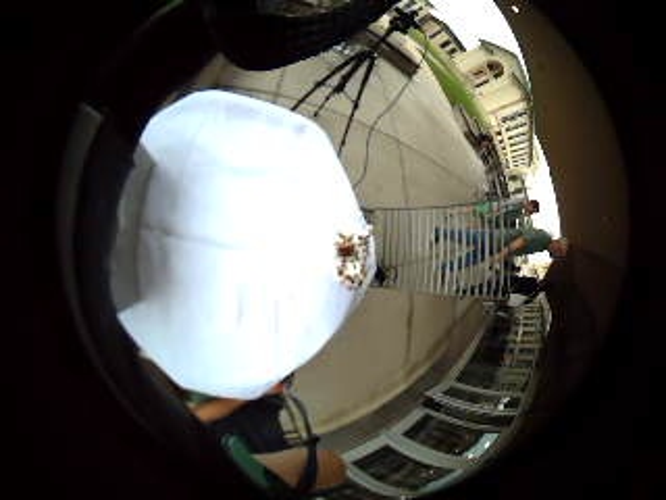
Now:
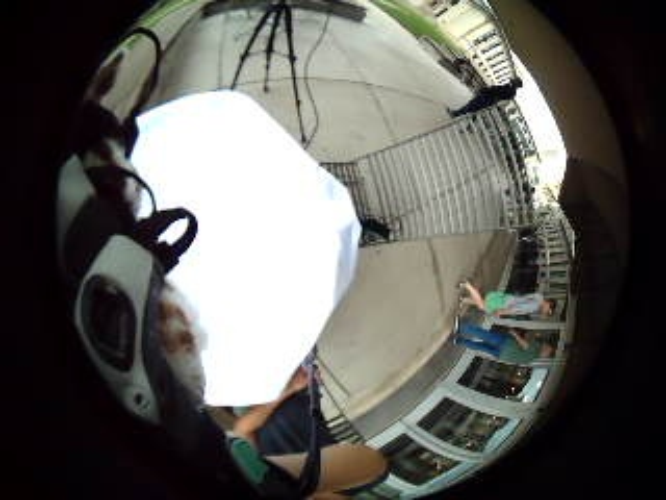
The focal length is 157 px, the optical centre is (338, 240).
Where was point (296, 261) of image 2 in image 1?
[332, 285]
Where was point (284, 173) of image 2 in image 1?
[344, 220]
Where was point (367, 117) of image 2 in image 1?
[391, 173]
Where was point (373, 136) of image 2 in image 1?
[389, 189]
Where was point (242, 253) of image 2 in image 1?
[298, 267]
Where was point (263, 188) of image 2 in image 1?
[328, 225]
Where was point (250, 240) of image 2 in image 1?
[308, 260]
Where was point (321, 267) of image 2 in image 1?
[346, 294]
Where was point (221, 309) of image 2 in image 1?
[262, 305]
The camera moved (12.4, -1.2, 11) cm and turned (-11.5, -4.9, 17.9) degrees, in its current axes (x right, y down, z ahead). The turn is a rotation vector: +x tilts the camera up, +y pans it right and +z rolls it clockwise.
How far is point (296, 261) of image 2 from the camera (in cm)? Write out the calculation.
Same point in image 1: (332, 285)
Lens distortion: small
Corrected for the turn = (332, 285) rotated by (11.5, 4.9, -17.9) degrees = (354, 251)
Shift in x = 354 − 296 = 58 px
Pixels from centre = 354 − 338 = 16 px
Depth = (focal length × move right − pixels from centre × move ahead) ÷ shift = (157 × 12.4 − 16 × 11) ÷ 58 = (1946.8 − 176) ÷ 58 = 1770.8 ÷ 58 = 30.5 cm
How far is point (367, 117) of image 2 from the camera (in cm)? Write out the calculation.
Same point in image 1: (391, 173)
Lens distortion: too large to triangulate
Depth ≈ 127.7 cm
